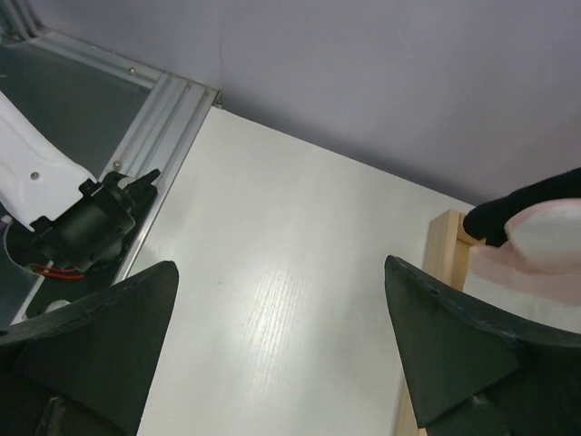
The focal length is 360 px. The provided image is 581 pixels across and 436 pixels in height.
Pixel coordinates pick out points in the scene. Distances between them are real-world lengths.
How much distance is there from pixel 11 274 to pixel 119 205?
0.19 m

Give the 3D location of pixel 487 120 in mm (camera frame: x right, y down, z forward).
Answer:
(254, -130, 462)

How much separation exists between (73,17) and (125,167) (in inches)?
9.40

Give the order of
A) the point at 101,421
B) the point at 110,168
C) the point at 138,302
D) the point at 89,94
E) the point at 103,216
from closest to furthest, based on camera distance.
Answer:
the point at 101,421, the point at 138,302, the point at 103,216, the point at 110,168, the point at 89,94

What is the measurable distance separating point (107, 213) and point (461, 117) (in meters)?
0.44

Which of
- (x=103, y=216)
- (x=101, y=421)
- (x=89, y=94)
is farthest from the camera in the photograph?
(x=89, y=94)

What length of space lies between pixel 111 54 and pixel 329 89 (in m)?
0.34

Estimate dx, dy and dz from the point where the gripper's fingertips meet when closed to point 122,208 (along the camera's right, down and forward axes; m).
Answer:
(-0.157, -0.031, 0.190)

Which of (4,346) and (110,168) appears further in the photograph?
(110,168)

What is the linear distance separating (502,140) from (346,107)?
8.55 inches

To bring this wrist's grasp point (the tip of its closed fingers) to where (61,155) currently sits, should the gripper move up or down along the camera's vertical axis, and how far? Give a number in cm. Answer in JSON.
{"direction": "up", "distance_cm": 7.3}

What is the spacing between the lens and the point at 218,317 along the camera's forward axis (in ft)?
1.45

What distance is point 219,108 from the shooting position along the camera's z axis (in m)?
0.57

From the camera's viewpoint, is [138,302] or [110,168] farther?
[110,168]

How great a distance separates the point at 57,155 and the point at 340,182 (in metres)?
0.38

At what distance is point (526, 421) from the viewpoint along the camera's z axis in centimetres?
6.3

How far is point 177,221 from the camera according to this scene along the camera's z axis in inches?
18.74

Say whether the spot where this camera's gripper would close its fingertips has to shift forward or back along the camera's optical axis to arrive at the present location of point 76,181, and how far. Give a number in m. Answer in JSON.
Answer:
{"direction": "forward", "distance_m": 0.154}

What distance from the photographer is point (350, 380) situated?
0.45 m

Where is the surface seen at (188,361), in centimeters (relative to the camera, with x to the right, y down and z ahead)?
(-12.1, 16.5, 41.7)

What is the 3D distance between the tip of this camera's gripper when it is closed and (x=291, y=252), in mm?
347

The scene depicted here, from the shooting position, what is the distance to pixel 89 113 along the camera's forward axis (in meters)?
0.51

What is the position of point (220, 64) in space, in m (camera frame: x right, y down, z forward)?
(-0.104, -0.224, 0.515)

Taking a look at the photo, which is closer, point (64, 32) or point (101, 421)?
point (101, 421)

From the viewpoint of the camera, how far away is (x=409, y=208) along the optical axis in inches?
22.27

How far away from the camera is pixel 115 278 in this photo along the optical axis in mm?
430

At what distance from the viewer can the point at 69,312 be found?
0.09m
